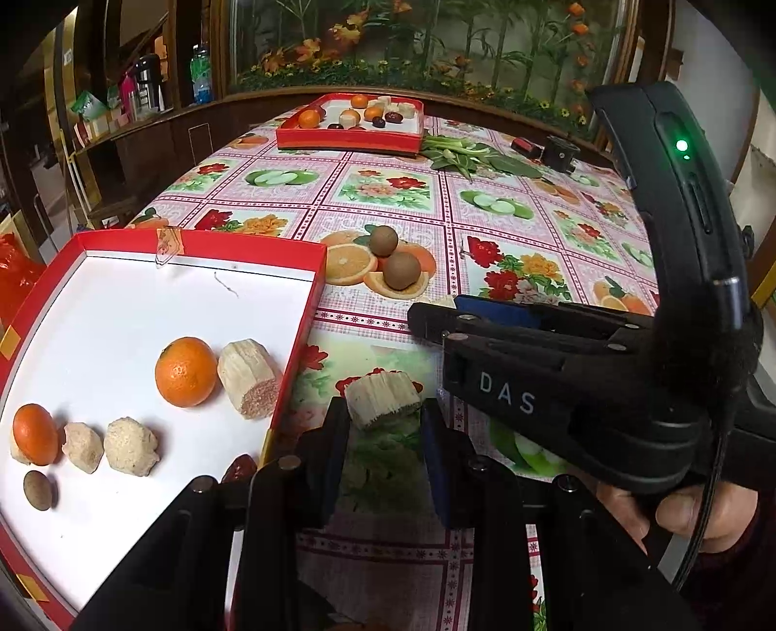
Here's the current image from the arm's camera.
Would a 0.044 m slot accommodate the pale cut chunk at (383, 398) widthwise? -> yes
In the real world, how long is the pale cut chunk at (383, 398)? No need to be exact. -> 0.03 m
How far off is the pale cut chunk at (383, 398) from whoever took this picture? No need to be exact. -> 0.11 m
